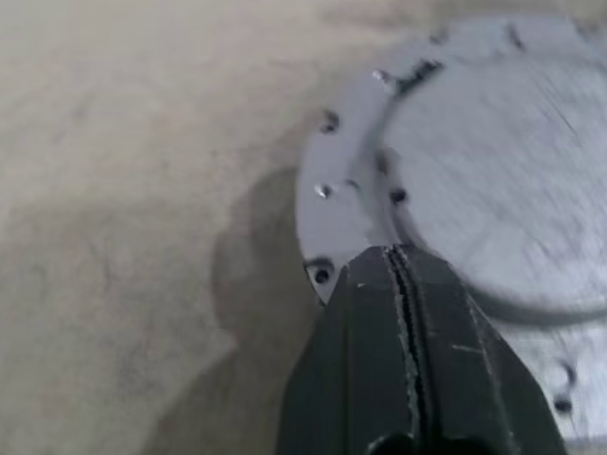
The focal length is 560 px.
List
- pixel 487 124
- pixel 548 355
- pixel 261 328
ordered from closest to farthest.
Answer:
pixel 548 355, pixel 487 124, pixel 261 328

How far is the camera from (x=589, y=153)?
10.7 centimetres

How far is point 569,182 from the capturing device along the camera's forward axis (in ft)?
0.34

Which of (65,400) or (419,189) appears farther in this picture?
(65,400)

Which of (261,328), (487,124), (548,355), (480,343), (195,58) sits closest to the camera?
(480,343)

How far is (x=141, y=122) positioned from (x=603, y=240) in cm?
14.7

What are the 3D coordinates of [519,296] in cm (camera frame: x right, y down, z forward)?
(3.7, 1.2, 9.4)

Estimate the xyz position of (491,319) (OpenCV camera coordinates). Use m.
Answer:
(0.034, 0.016, 0.097)

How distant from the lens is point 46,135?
186 mm

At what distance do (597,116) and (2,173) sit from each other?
6.55 inches

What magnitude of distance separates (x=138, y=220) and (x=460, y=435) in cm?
12.8

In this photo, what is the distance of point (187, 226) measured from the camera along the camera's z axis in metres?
0.16

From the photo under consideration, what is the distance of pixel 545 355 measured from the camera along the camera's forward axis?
9.3cm

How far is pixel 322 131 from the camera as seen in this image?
127 mm

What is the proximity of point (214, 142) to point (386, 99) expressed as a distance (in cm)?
7.6

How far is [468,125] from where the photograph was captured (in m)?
0.11

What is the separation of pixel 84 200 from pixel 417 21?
149 mm

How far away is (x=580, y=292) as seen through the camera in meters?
0.09

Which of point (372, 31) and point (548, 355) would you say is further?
point (372, 31)

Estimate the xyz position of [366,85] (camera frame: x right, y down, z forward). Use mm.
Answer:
(15, -34, 131)

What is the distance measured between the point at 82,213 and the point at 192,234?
3.4 centimetres

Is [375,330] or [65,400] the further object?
[65,400]

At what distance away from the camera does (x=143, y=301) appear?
147 mm
